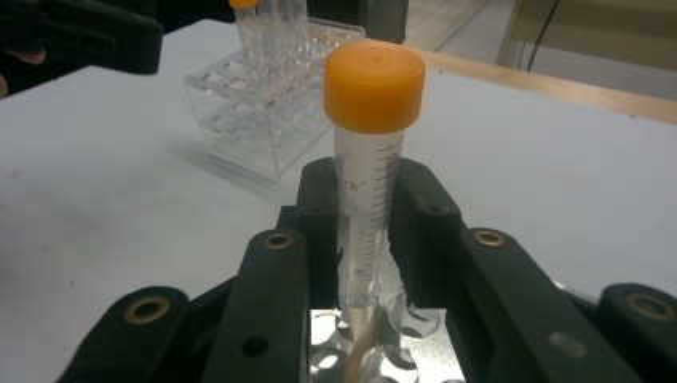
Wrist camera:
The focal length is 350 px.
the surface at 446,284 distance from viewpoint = 8.2 centimeters
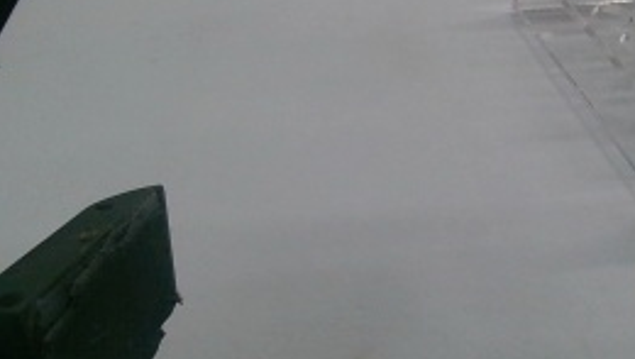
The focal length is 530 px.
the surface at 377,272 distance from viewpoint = 17.6 centimeters
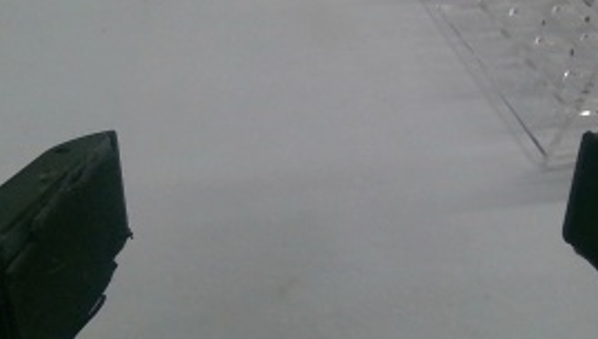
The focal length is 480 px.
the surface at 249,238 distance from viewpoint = 17.9 centimeters
